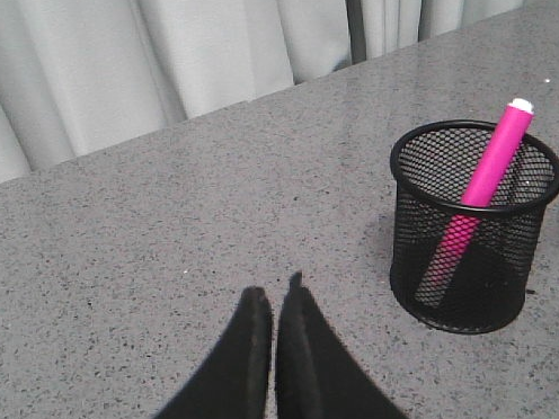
**How far is the spot at (x=417, y=176) from where the picture was taken? Roughly is fine.**
33cm

**Which is further off, the spot at (x=531, y=60) or the spot at (x=347, y=309)?**
The spot at (x=531, y=60)

**Please report how much more distance separates the camera from the spot at (x=346, y=185) than from the spot at (x=363, y=344). Roughly is fine.**
13cm

